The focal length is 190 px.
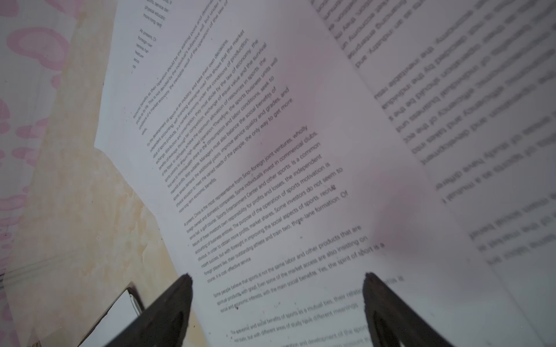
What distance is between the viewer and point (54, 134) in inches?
12.08

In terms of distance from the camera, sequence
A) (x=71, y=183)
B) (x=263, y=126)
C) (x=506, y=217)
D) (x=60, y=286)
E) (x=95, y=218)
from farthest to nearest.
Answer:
(x=60, y=286)
(x=71, y=183)
(x=95, y=218)
(x=263, y=126)
(x=506, y=217)

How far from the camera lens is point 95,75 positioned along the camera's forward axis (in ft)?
0.765

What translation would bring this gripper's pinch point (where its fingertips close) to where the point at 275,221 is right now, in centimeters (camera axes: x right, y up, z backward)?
(0.0, 2.0, -4.1)

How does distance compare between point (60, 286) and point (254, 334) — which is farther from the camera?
point (60, 286)

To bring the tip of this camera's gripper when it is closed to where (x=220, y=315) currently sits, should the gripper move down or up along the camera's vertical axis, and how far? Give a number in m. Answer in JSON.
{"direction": "down", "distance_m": 0.064}

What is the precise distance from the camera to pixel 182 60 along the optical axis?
0.534 feet

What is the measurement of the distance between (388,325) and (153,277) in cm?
22.8

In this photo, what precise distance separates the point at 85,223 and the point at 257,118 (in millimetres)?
315

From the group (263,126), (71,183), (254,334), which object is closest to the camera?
(263,126)

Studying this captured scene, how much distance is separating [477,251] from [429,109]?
0.215 ft

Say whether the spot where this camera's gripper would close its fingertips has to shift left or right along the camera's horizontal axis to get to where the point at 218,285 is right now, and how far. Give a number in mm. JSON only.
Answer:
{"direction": "left", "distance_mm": 48}

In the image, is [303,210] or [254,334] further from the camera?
[254,334]

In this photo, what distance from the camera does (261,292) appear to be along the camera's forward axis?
0.147 m

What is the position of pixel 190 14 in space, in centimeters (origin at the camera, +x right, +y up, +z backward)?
(-6.8, 11.9, -15.5)

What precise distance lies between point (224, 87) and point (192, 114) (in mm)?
38

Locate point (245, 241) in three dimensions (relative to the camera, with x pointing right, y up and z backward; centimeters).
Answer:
(-2.3, -4.9, -14.9)

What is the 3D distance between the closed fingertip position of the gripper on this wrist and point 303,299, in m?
0.051

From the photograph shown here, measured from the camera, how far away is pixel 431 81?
9.1cm

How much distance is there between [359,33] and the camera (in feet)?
0.336

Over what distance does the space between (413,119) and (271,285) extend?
0.434 ft

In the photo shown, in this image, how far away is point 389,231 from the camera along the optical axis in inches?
4.11

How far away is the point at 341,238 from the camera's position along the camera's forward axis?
0.381 ft

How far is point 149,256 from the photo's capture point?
21.1 centimetres

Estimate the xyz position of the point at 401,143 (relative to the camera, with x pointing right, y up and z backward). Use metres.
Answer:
(0.063, 0.014, -0.098)
